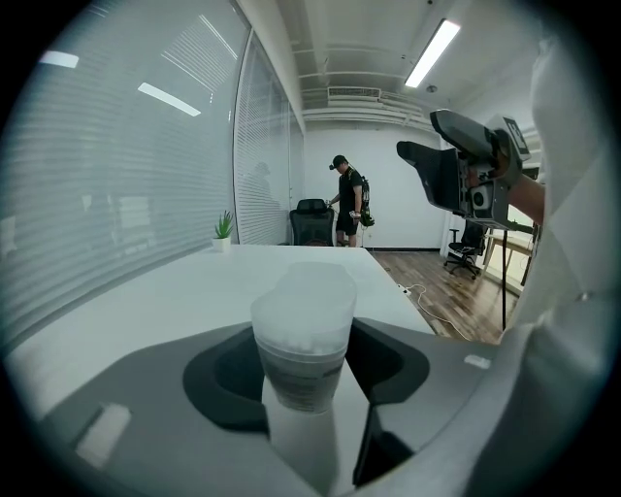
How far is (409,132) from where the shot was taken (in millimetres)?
2295

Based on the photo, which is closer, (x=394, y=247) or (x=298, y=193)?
(x=298, y=193)

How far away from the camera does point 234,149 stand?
0.614 metres

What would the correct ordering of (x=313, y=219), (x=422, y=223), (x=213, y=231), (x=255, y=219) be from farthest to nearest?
(x=422, y=223), (x=313, y=219), (x=255, y=219), (x=213, y=231)

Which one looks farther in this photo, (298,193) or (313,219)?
(298,193)

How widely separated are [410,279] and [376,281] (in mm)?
2075

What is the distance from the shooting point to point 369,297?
0.210 meters

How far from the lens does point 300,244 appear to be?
1570 millimetres

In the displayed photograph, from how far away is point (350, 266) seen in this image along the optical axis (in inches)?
13.24

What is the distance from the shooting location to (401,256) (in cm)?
269.0

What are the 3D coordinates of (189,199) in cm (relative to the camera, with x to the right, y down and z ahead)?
(-42.7, -17.3, 42.3)

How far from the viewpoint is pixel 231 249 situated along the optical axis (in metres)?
0.488

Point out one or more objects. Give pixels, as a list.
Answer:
- cotton swab container (302, 335)

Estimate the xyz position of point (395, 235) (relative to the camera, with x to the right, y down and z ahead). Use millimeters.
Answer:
(1823, -264, 2851)

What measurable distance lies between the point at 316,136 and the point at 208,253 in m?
3.099

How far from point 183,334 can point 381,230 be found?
3.215 m

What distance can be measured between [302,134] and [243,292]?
2.905 meters

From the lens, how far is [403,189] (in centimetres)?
262.3
